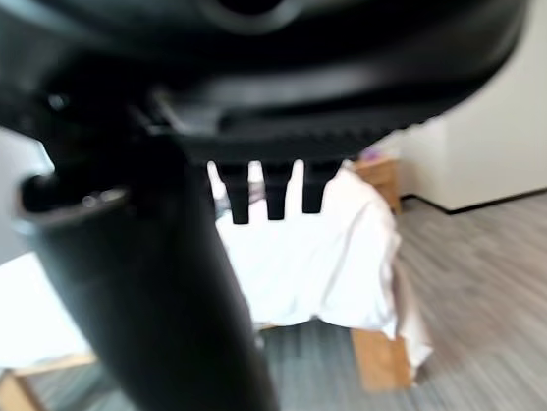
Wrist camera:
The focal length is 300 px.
farther from lens, the spot at pixel (95, 399) or the spot at pixel (180, 200) = The spot at pixel (95, 399).
the spot at pixel (475, 356) distance to camera = 0.85 m.
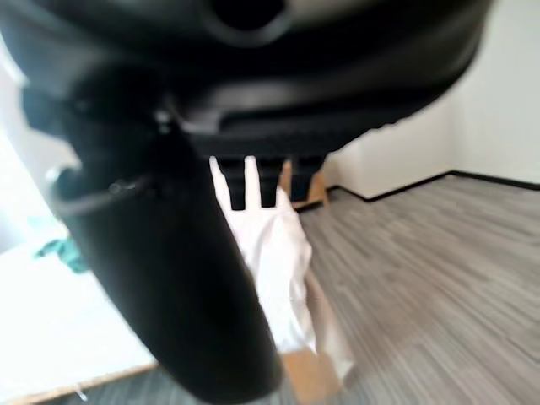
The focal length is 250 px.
farther from lens, the spot at pixel (504, 280) or the spot at pixel (255, 363) = The spot at pixel (504, 280).
the spot at pixel (179, 299) distance to camera = 0.07 m.
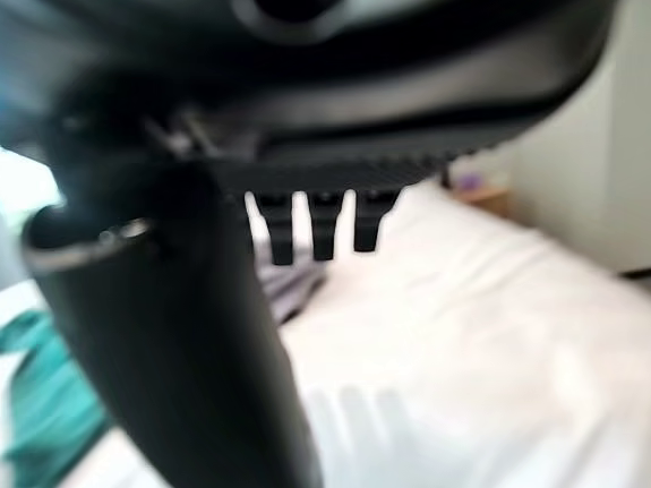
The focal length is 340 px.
the spot at pixel (287, 41) distance to camera = 0.05 m.
